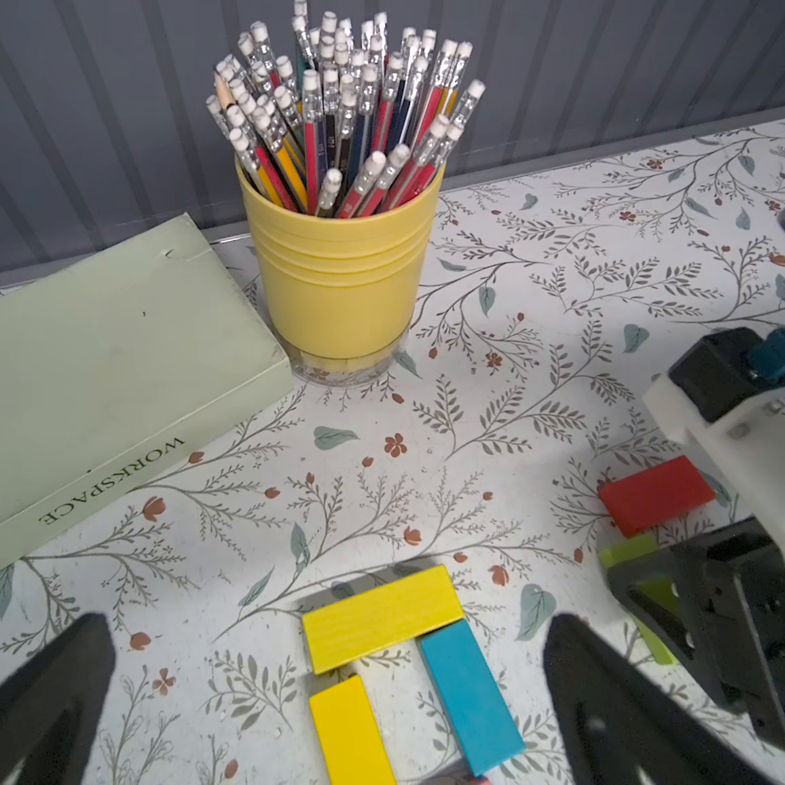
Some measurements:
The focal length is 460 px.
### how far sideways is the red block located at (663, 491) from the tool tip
Right 21.5 cm

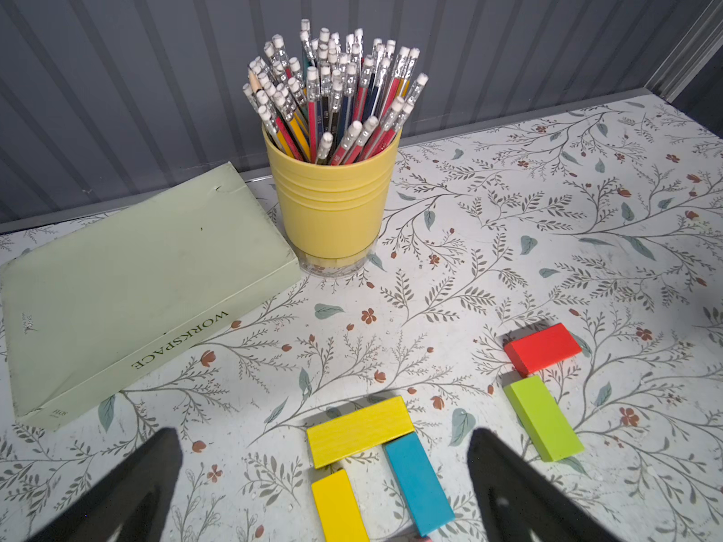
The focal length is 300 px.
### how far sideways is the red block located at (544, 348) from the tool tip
Right 21.2 cm

